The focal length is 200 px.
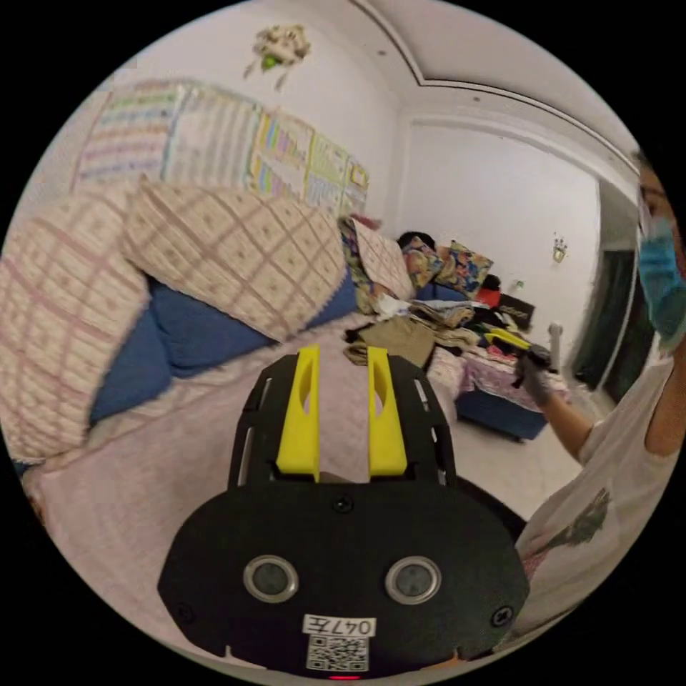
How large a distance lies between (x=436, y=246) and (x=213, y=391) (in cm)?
522.8

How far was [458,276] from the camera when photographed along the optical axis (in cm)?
397.5

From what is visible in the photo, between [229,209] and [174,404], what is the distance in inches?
53.86

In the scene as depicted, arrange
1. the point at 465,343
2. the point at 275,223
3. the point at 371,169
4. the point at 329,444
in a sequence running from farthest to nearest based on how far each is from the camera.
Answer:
the point at 371,169 → the point at 465,343 → the point at 275,223 → the point at 329,444

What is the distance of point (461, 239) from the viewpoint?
397.6 centimetres

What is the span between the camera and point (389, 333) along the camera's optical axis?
6.114 ft

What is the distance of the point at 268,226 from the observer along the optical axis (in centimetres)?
140.2

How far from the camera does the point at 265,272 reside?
4.622ft

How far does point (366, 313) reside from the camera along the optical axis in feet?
9.196

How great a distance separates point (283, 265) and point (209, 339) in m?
0.844

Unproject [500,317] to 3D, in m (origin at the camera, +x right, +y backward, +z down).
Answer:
(2.761, -2.920, -0.568)

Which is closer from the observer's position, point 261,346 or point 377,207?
point 261,346

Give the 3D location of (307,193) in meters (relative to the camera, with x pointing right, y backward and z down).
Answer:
(-0.560, -2.430, -2.326)

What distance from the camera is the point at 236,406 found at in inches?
39.06

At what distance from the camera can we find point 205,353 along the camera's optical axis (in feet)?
3.752

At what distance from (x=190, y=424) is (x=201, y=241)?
3.670 feet

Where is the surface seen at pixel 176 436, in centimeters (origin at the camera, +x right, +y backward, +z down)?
(-82.8, -71.7, 42.7)

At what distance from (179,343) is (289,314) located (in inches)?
34.61

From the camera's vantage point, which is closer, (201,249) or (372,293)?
(201,249)

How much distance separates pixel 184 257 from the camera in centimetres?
94.5

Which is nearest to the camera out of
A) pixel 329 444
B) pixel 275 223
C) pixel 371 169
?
pixel 329 444

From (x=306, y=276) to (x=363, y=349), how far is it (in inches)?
33.45

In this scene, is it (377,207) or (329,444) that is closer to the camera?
(329,444)
